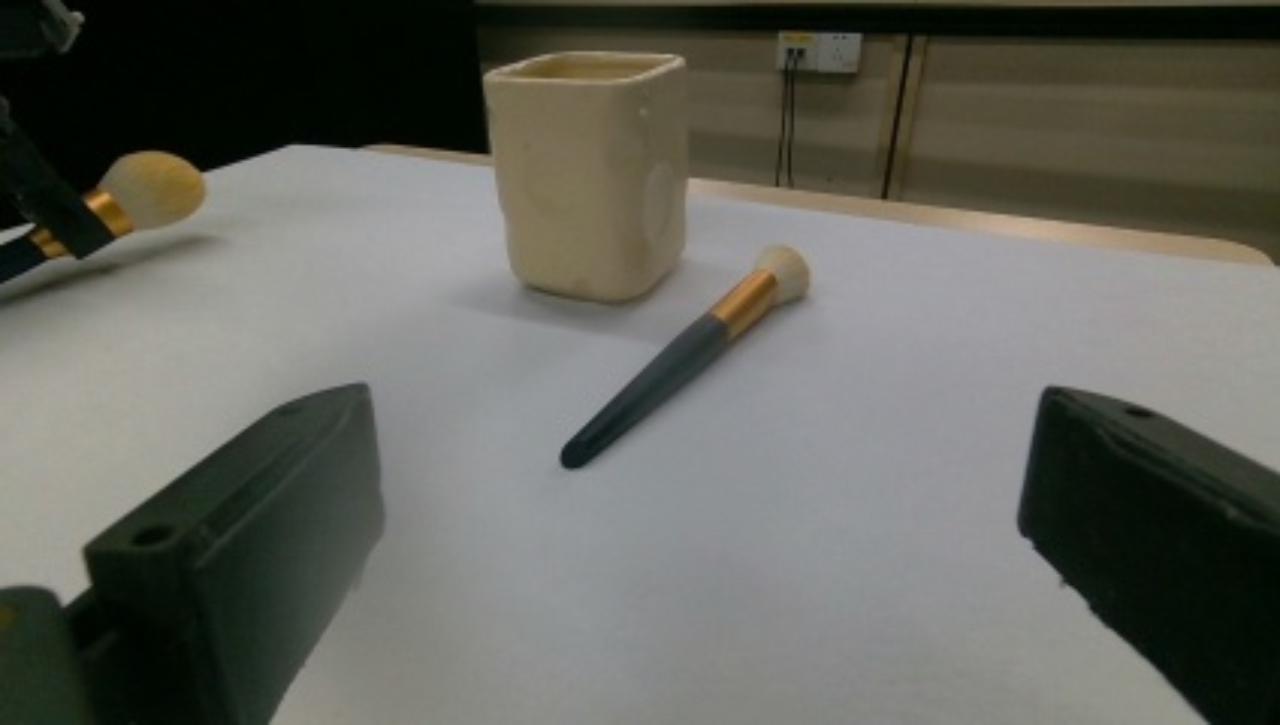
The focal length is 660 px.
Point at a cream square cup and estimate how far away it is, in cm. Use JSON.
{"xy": [587, 170], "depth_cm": 29.6}
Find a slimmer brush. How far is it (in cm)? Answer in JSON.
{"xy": [686, 360], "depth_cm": 27.2}
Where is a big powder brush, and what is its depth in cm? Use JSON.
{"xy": [131, 197], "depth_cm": 40.4}
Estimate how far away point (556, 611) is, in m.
0.185
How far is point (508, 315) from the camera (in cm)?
33.3
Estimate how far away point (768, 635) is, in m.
0.176
